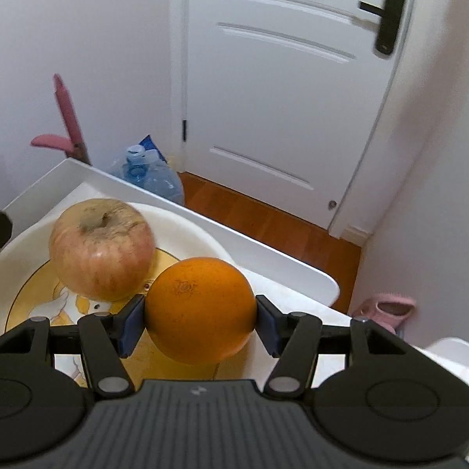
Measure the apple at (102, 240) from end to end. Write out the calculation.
Actual size ≈ 6.8 cm
Opposite edges: (96, 301), (107, 198)
Size in the image = √((107 − 96)² + (301 − 198)²) = 104 px
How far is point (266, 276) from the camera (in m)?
0.219
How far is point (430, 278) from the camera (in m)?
0.476
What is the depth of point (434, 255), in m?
0.495
